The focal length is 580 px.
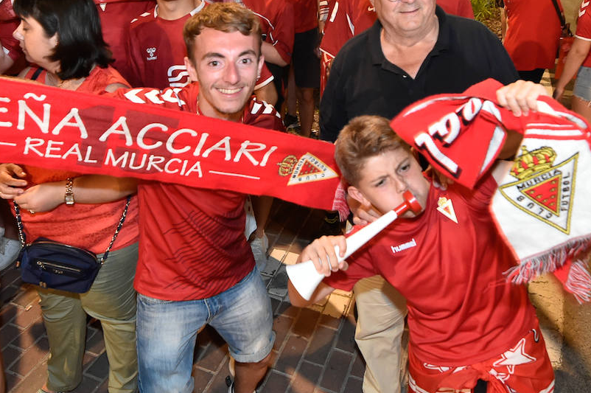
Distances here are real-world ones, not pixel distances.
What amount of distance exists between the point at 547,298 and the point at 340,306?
1.58 m

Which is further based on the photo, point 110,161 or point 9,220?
point 9,220

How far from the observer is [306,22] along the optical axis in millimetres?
6412

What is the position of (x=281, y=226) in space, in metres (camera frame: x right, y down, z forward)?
(-0.15, 0.28, 5.53)

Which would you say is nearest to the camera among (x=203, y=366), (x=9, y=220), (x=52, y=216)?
(x=52, y=216)

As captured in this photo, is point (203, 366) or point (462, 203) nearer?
point (462, 203)

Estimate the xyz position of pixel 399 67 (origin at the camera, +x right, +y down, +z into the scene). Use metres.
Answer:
(0.50, -0.64, 2.92)

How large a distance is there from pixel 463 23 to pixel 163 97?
1.52m

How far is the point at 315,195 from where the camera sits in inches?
109

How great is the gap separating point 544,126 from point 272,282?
3.11 meters

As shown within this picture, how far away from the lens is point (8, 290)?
15.0 ft

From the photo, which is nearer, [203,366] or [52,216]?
[52,216]

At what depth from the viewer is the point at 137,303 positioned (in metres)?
2.85

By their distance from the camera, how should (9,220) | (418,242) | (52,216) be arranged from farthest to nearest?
(9,220), (52,216), (418,242)

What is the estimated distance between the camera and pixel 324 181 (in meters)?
2.73

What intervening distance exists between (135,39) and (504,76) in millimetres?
2214

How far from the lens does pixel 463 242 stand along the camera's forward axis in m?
2.35

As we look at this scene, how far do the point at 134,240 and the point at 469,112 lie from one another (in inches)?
74.6

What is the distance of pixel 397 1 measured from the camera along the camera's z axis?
2.70 metres

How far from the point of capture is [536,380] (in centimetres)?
248

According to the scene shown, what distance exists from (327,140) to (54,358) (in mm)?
2132

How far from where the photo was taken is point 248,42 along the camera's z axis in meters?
2.51

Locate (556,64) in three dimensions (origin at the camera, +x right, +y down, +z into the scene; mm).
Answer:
(2952, -1530, 7023)
